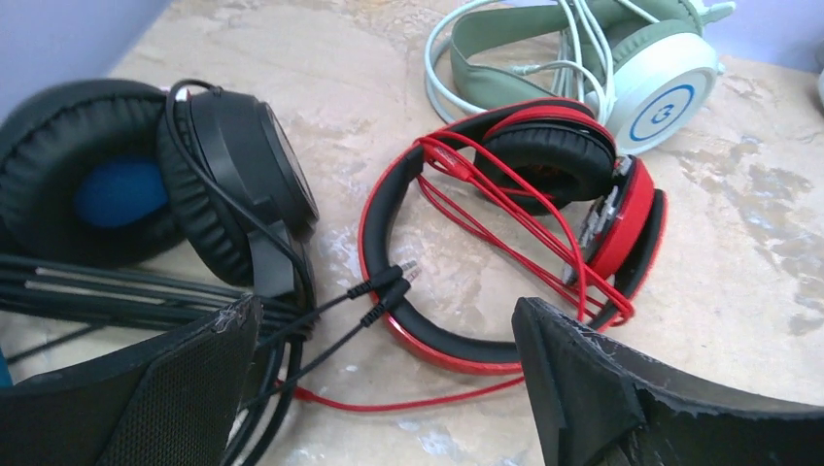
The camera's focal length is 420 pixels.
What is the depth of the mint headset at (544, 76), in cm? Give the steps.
True span: about 21.0 cm
Endpoints: (426, 76), (716, 76)
Span in pixels = 716 - 426 = 290 px
Distance = focal length * true span / span in pixels = 420 * 21.0 / 290 = 30.4 cm
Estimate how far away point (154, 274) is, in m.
0.24
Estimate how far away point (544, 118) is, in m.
0.24
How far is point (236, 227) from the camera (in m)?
0.18
